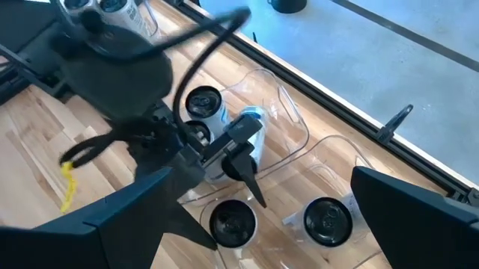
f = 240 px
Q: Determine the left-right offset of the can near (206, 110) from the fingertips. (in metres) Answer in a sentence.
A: With respect to the gripper tips, the lateral displacement of the can near (206, 110) is 0.063m to the left.
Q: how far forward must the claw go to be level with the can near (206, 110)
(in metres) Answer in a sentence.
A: The forward distance from the fingertips along the gripper's axis to the can near (206, 110) is 0.237m.
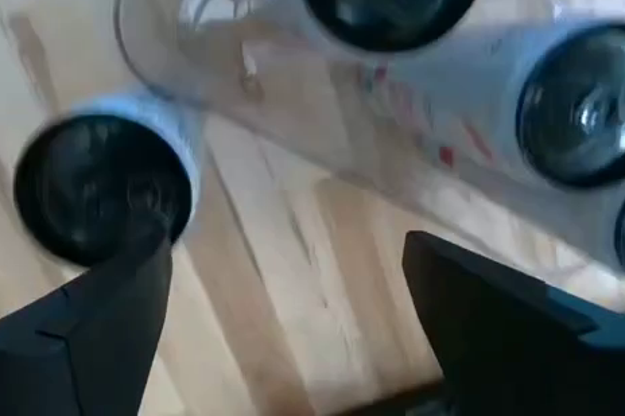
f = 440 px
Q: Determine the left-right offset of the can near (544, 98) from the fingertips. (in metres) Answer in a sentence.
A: With respect to the gripper tips, the lateral displacement of the can near (544, 98) is 0.080m to the right.
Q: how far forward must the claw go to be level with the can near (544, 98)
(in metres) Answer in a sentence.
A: The forward distance from the fingertips along the gripper's axis to the can near (544, 98) is 0.039m.
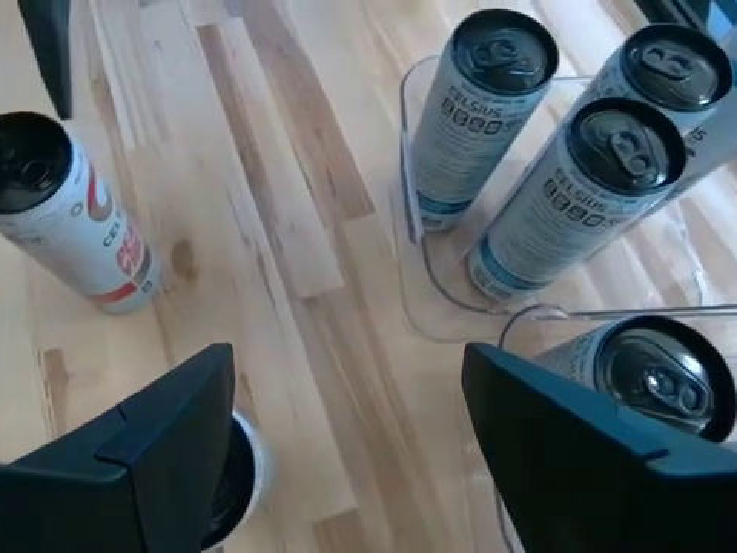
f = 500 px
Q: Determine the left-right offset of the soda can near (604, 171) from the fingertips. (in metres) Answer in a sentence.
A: With respect to the gripper tips, the lateral displacement of the soda can near (604, 171) is 0.122m to the right.
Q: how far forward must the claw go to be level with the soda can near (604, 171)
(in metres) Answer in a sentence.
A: The forward distance from the fingertips along the gripper's axis to the soda can near (604, 171) is 0.130m.
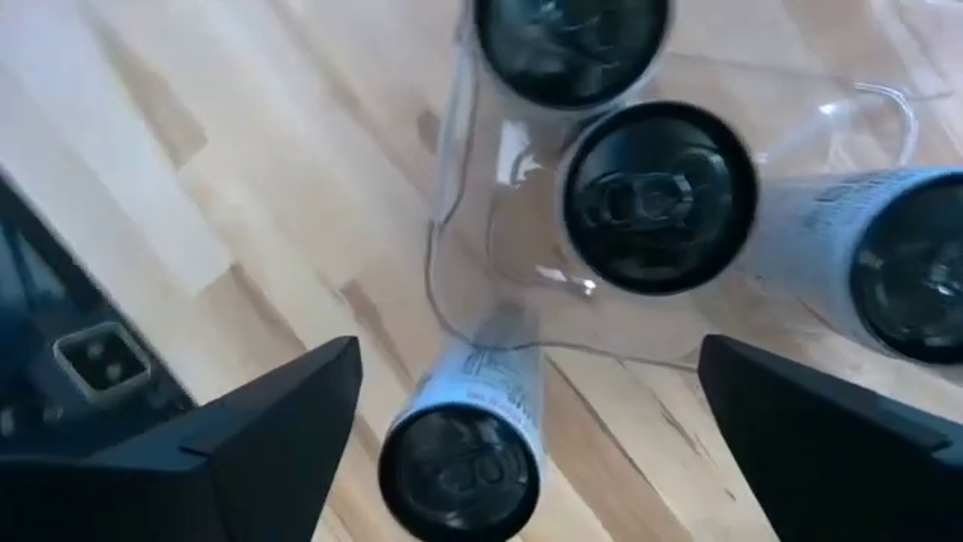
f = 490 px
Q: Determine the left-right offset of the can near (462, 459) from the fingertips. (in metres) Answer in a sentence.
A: With respect to the gripper tips, the lateral displacement of the can near (462, 459) is 0.020m to the left.
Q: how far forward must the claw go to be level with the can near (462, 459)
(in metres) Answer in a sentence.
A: The forward distance from the fingertips along the gripper's axis to the can near (462, 459) is 0.035m.
